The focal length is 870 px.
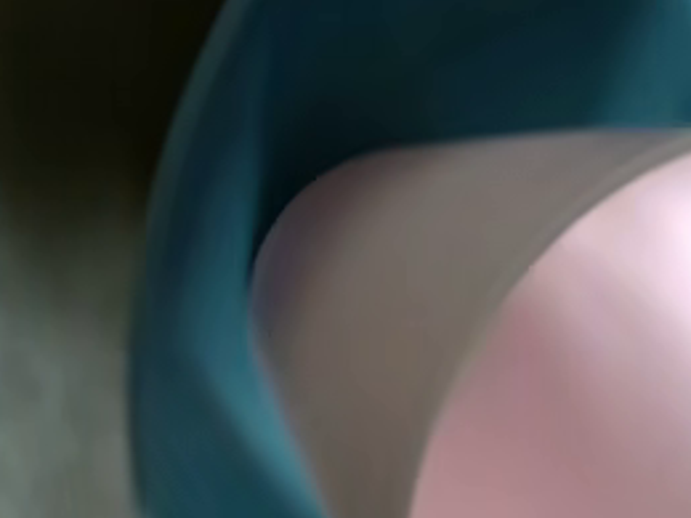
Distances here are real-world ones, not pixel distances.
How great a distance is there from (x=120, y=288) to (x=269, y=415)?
3.6 cm

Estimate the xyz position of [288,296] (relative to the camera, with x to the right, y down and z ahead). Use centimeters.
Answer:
(-0.8, 0.5, 12.3)

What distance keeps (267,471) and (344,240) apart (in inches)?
2.48

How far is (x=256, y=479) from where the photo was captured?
0.154 m

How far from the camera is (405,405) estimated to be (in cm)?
8.0

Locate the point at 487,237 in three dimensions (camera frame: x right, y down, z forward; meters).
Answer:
(0.013, -0.002, 0.081)

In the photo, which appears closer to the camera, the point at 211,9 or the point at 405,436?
the point at 405,436

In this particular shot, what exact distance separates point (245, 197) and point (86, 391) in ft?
0.148

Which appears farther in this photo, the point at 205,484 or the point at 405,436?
the point at 205,484

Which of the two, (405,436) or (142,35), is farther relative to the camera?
(142,35)

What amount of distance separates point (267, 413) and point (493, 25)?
0.083 meters

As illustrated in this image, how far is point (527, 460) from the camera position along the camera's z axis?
0.133m

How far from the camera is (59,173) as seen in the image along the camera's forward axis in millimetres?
142

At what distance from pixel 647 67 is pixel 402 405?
126mm

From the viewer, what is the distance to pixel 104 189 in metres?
0.145

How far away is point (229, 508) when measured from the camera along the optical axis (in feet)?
0.464

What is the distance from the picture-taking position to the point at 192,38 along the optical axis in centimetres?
14.7

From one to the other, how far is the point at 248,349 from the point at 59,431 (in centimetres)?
3.7

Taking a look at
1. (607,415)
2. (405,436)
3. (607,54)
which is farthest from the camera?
(607,54)

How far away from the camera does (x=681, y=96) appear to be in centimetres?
18.6

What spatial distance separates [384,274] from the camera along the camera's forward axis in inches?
3.75

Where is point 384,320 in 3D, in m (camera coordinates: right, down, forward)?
(0.004, 0.006, 0.090)

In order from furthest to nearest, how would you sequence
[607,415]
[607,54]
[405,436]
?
[607,54] → [607,415] → [405,436]
